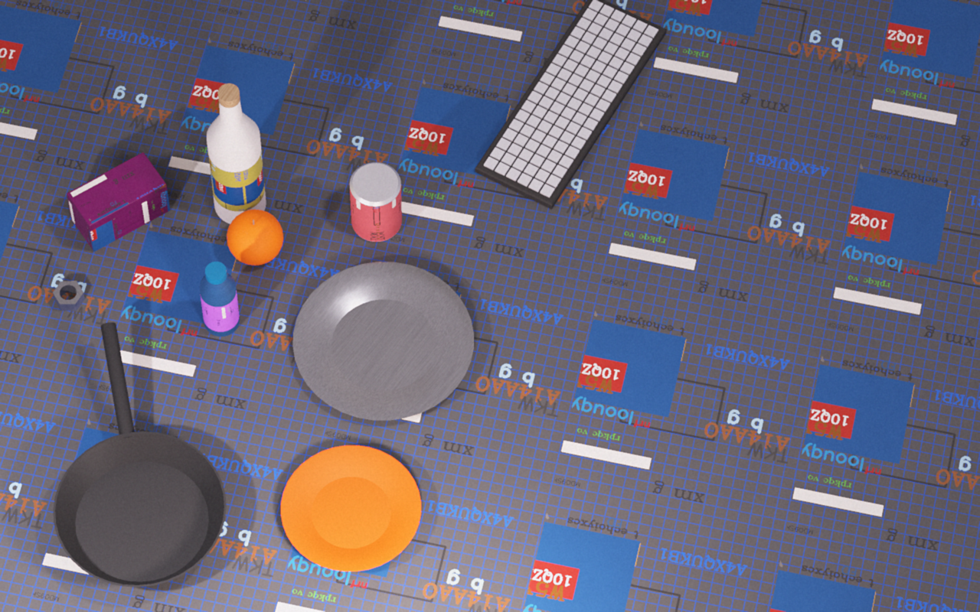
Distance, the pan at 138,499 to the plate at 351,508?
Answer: 1.0 feet
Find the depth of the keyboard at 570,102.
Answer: 17.1 feet
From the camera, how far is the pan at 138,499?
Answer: 16.1 feet
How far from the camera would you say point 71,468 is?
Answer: 16.0 feet
